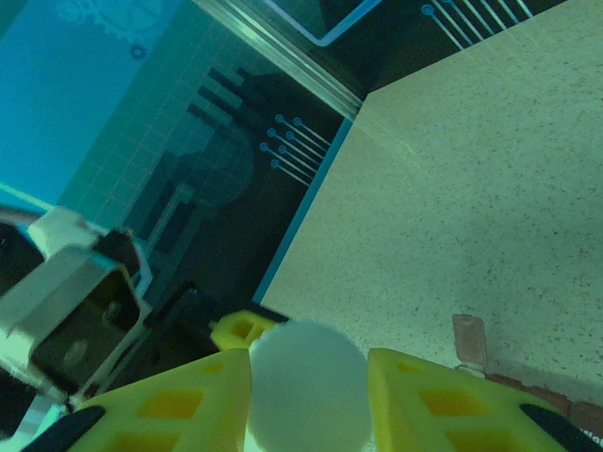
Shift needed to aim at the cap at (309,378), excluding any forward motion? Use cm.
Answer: right: 0.0 / down: 0.6
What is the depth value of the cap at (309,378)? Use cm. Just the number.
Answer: 9.7
